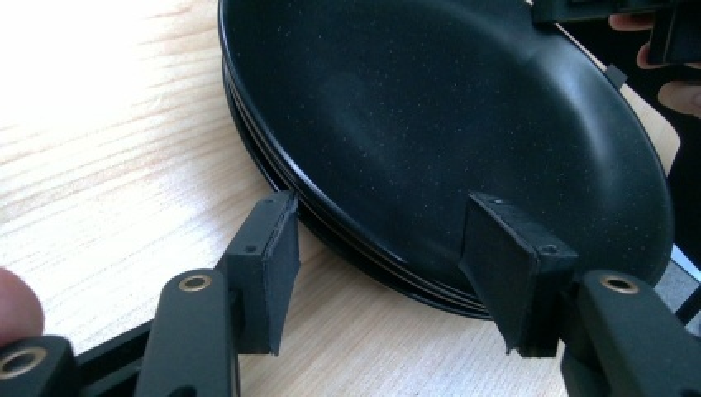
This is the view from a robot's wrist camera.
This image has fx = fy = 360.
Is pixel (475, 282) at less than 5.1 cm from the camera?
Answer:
no
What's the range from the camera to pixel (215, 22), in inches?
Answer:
Around 7.2 in.
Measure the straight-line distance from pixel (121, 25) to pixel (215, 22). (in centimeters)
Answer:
About 4.3 cm apart.
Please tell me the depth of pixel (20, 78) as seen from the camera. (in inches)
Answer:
I'd estimate 5.2 in.
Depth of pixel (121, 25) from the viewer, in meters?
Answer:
That's 0.161 m.
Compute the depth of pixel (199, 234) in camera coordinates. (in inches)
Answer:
Maybe 5.1 in.
